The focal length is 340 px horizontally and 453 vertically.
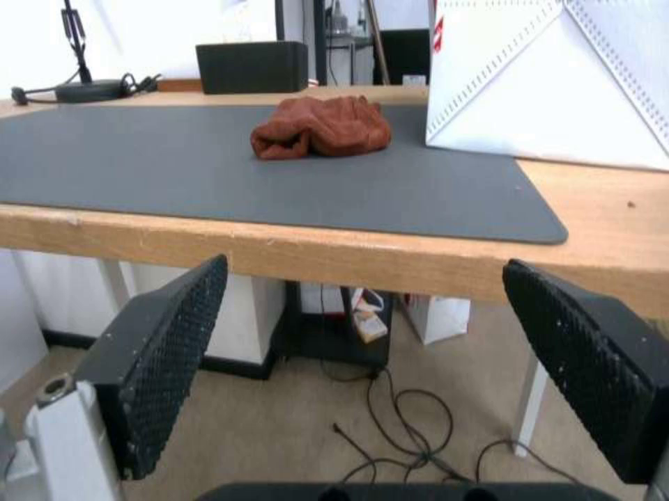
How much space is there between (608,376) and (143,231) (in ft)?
0.781

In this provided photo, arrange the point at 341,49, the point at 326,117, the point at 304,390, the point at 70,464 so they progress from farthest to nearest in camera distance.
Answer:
1. the point at 341,49
2. the point at 304,390
3. the point at 326,117
4. the point at 70,464

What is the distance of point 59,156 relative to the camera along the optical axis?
1.196 ft

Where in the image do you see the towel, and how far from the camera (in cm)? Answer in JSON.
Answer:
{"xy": [320, 129], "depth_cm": 31.2}

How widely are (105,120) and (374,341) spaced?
90.2 centimetres

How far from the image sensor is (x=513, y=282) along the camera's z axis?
0.382ft

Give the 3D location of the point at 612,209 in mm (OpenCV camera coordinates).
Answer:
(181, -24, 220)

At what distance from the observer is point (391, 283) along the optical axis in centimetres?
19.3

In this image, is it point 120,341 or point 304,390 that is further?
point 304,390

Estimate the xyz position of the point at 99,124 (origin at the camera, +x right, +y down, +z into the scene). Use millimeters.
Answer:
(-366, -155, 523)

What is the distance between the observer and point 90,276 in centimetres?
124.1

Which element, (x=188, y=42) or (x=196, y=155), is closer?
(x=196, y=155)

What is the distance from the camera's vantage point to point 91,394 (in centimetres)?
6.6

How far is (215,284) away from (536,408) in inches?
40.78

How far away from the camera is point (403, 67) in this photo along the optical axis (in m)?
2.493

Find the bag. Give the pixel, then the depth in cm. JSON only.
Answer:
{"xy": [550, 76], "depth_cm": 28.2}

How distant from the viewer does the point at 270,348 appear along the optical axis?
1237 mm

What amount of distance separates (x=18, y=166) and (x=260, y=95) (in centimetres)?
45.7

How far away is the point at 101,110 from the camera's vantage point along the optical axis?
62.9cm
